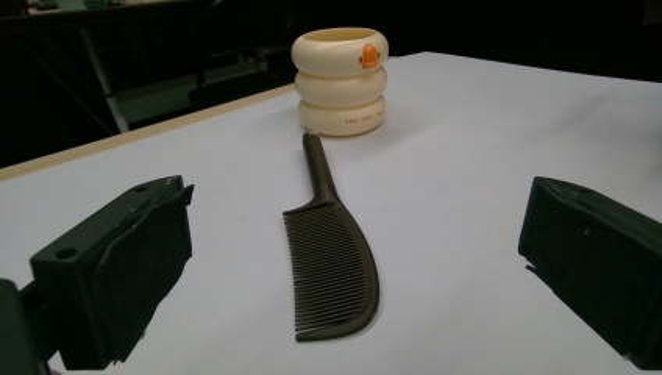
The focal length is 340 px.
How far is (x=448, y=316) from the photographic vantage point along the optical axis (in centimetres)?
18.1

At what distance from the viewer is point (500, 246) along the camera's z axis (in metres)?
0.223

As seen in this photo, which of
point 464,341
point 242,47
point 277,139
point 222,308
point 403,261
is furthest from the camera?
point 242,47

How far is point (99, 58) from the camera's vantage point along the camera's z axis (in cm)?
138.1

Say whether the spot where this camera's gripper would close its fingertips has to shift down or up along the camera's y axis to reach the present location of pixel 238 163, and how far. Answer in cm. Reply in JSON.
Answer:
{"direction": "up", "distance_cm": 2.6}

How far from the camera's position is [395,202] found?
27.0cm

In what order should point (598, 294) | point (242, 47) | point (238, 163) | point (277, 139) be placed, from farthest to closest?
point (242, 47)
point (277, 139)
point (238, 163)
point (598, 294)

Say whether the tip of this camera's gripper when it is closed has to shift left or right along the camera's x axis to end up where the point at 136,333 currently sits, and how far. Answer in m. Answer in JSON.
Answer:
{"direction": "left", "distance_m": 0.050}

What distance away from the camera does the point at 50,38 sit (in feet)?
4.345

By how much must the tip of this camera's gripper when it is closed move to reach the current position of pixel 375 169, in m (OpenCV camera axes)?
(0.031, -0.019, 0.203)

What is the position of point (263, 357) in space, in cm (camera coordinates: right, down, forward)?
(-3.4, 8.3, 16.7)

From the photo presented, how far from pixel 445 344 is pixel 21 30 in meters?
1.572

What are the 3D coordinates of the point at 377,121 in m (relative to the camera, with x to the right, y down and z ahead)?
(0.051, -0.074, 0.375)

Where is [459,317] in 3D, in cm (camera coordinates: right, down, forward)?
(6.9, 6.9, 18.0)

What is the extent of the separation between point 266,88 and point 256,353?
3.889 feet

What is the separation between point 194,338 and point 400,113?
0.343m

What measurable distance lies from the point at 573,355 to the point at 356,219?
0.147m

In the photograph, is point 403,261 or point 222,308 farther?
point 403,261

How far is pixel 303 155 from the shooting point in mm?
346

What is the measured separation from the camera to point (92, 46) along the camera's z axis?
53.26 inches

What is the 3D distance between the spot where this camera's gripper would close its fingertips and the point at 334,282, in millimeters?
104

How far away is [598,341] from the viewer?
166 millimetres

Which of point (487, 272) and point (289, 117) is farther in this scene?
point (289, 117)

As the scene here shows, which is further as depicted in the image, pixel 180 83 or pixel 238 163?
pixel 180 83

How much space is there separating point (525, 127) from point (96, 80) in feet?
5.420

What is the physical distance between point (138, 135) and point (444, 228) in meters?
0.428

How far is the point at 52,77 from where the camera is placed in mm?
1378
